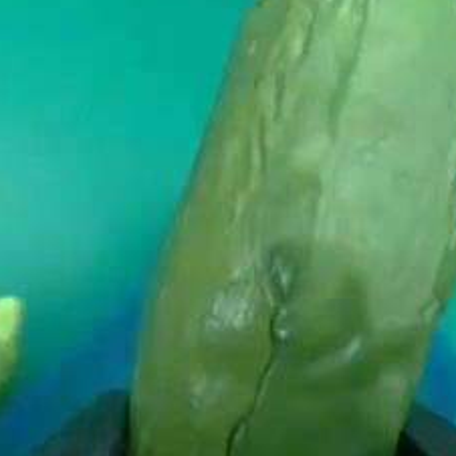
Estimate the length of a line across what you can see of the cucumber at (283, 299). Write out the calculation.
Physical span ≈ 3.7 cm
Endpoints: (162, 264), (431, 343)
Span in pixels = √((431 - 162)² + (343 - 264)²) = 280 px
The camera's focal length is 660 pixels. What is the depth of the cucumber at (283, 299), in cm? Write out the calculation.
Depth = focal length × physical span / span in pixels = 660 × 3.7 / 280 = 8.7 cm
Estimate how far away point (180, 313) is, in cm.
8.5
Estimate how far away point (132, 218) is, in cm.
29.1
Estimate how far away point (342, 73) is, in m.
0.08
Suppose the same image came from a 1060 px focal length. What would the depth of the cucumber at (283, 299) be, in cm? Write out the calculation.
Depth = focal length × physical span / span in pixels = 1060 × 3.7 / 280 = 14.0 cm
